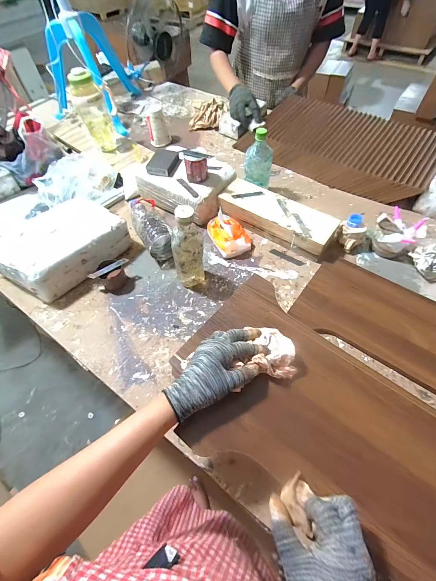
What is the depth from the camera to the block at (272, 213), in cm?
76.4
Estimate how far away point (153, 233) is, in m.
0.71
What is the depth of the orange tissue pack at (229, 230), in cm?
75.7
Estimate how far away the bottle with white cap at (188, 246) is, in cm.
61.6
